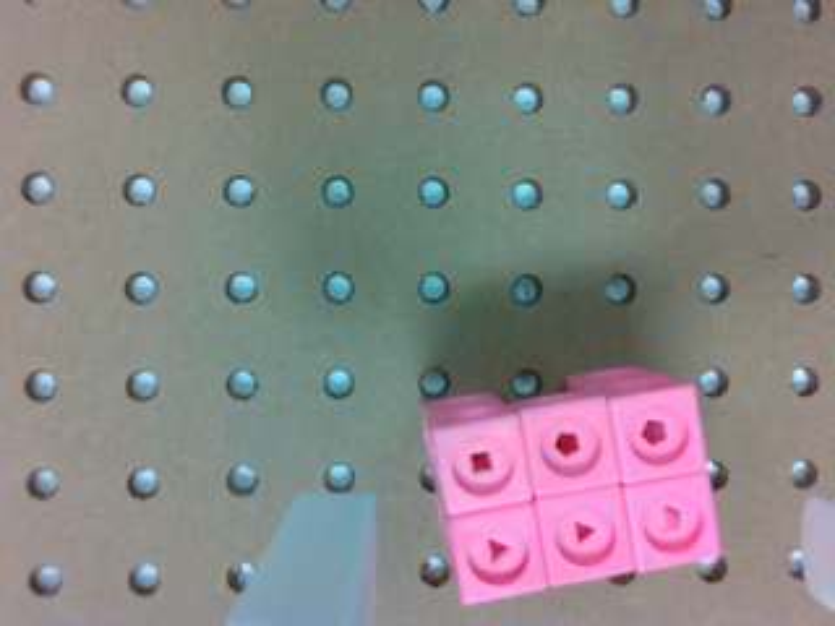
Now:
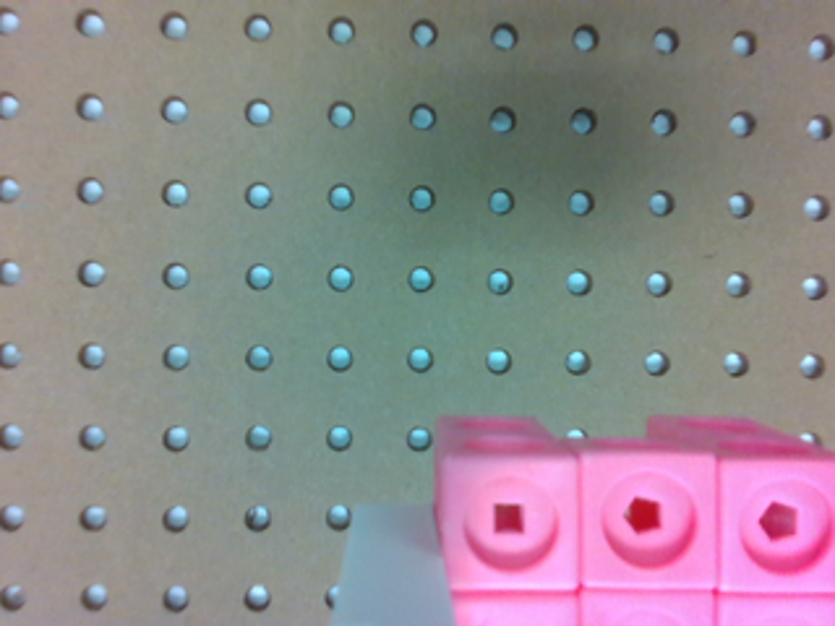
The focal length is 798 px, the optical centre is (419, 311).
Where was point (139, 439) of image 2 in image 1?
[99, 484]
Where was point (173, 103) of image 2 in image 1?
[136, 82]
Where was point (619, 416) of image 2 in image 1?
hidden
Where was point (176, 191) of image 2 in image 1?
[140, 187]
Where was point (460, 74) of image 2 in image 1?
[477, 44]
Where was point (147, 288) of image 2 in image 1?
[106, 303]
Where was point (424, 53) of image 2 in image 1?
[434, 20]
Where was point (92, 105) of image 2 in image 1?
[39, 87]
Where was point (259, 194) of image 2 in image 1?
[240, 189]
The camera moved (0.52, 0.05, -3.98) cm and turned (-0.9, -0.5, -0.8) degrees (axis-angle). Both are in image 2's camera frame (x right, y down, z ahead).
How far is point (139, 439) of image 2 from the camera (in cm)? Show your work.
Same point in image 1: (99, 484)
Lens distortion: small
With the camera's turn undone = (99, 484) rotated by (0.9, 0.5, 0.8) degrees = (106, 466)
Parallax in x = 106 − 139 = -33 px
Pixels from centre = 106 − 419 = -313 px
Depth = (focal length × move right − pixels from centre × move ahead) ÷ parallax = (798 × 0.52 − (-313) × (-3.98)) ÷ (-33) = (414.96 − 1245.74) ÷ (-33) = -830.78 ÷ (-33) = 25.2 cm
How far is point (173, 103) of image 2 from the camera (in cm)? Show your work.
Same point in image 1: (136, 82)
Lens distortion: small
With the camera's turn undone = (136, 82) rotated by (0.9, 0.5, 0.8) degrees = (146, 65)
Parallax in y = 65 − 103 = -38 px
Pixels from centre = 65 − 311 = -246 px
Depth = (focal length × move down − pixels from centre × move ahead) ÷ parallax = (798 × 0.05 − (-246) × (-3.98)) ÷ (-38) = (39.9 − 979.08) ÷ (-38) = -939.18 ÷ (-38) = 24.7 cm
